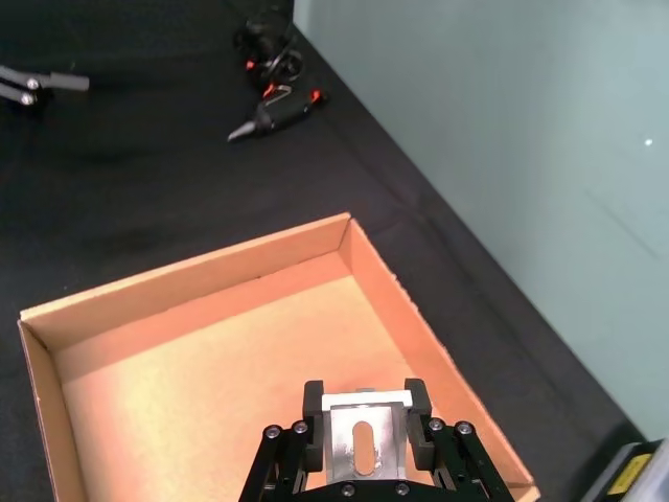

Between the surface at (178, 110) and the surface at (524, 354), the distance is 350 millimeters.
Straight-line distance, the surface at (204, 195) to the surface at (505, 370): 260 millimeters.
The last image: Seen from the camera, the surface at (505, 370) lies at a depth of 296 millimeters.
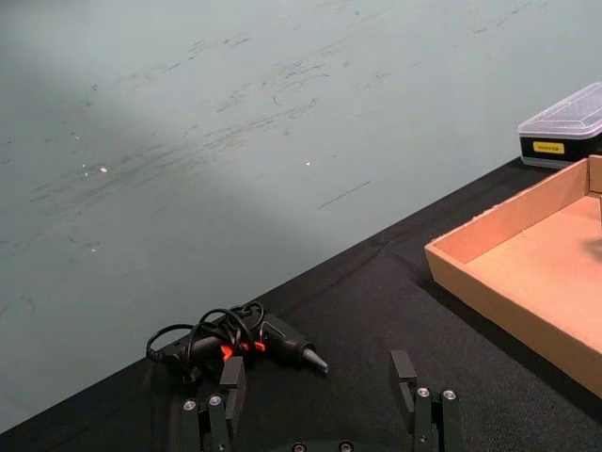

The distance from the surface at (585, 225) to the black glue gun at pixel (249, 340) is 313 millimeters.
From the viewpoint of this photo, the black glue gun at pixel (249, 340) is 309 millimeters away.
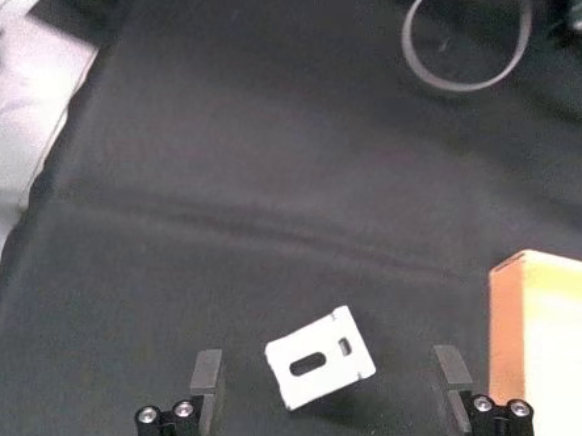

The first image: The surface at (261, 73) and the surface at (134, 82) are 114 millimeters apart.
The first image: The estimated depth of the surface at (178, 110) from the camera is 362 millimeters.
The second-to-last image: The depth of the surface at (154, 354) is 315 millimeters.
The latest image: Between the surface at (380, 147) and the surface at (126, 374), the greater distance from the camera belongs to the surface at (380, 147).
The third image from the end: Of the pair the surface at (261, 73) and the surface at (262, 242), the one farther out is the surface at (261, 73).
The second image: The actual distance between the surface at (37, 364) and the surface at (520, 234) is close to 726 millimeters.
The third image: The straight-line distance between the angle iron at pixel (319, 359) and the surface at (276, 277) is 51 millimeters.
